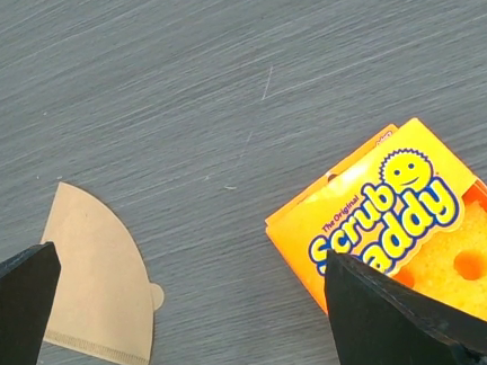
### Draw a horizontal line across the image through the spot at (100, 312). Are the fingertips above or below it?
The fingertips appear above the spot at (100, 312) in the image.

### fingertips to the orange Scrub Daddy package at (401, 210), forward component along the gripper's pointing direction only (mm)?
78 millimeters forward.

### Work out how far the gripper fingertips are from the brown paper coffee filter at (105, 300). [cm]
21.4 centimeters away.

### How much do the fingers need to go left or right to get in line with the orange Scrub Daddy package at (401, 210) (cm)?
Maybe 11.0 centimeters to the right.

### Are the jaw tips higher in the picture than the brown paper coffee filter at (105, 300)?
Yes.

